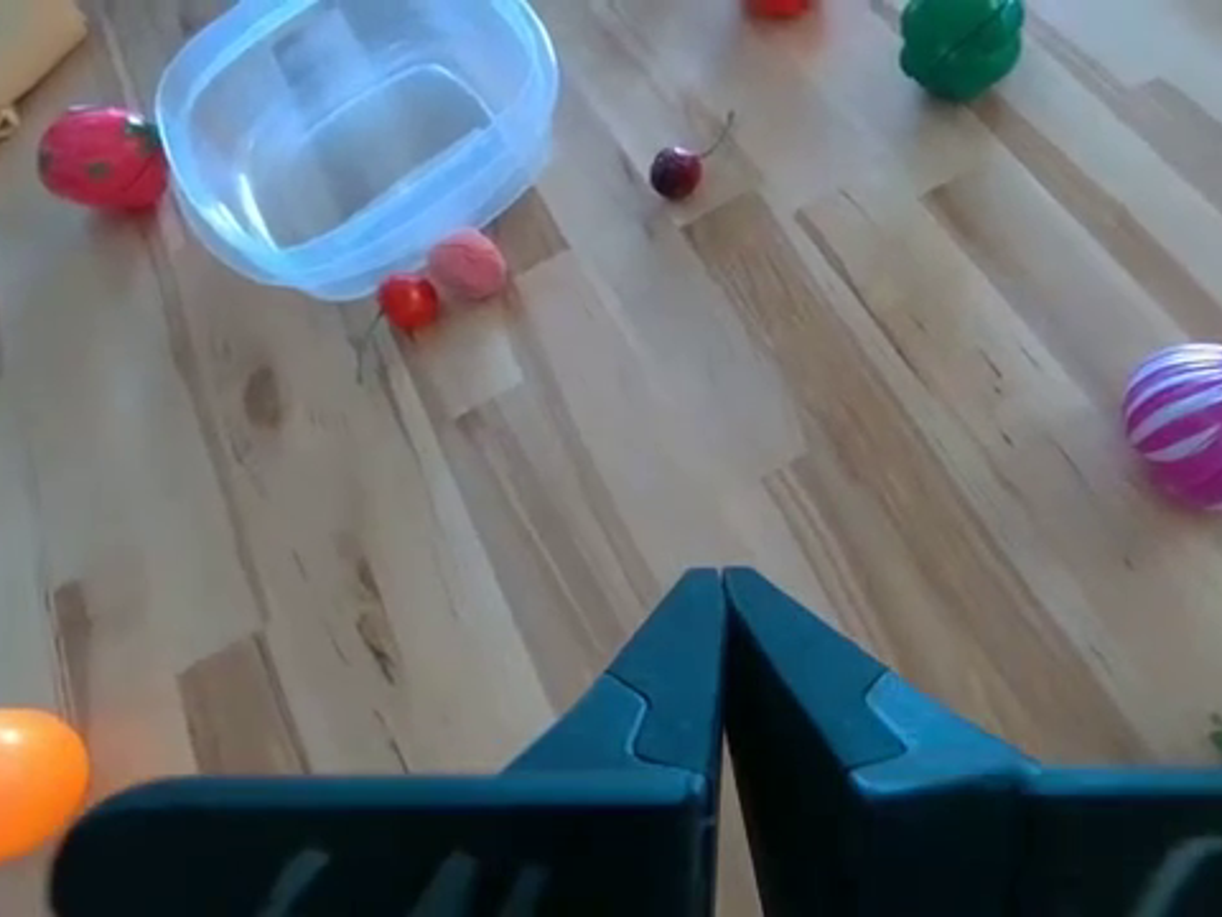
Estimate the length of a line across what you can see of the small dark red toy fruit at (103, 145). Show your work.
Real size ~ 4.8 cm
Endpoints: (103, 108), (103, 207)
Size in pixels = 207 - 108 = 99 px
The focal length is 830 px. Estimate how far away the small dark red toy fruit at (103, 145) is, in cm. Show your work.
Distance = focal length * real size / size in pixels = 830 * 4.8 / 99 = 40.2 cm
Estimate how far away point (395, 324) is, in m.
0.37
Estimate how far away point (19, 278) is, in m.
0.43
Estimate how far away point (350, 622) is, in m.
0.32
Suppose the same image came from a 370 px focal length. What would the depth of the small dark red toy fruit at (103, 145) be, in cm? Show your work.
Distance = focal length * real size / size in pixels = 370 * 4.8 / 99 = 17.9 cm
